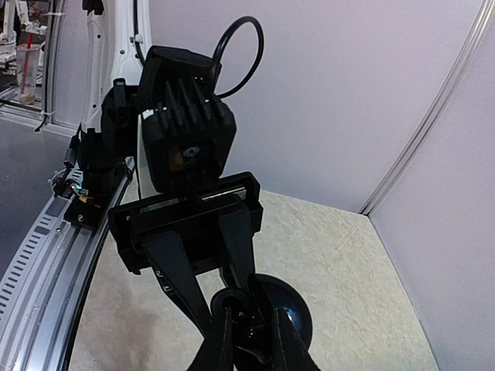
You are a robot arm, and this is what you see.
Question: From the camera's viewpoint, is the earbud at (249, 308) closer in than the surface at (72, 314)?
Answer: Yes.

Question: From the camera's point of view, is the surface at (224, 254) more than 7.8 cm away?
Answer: Yes.

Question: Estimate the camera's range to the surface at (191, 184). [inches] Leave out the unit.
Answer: 4.8

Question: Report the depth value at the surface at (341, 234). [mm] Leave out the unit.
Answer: 668

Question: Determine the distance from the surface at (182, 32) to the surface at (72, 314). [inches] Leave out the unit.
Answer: 22.4

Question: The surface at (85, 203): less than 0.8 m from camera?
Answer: Yes.

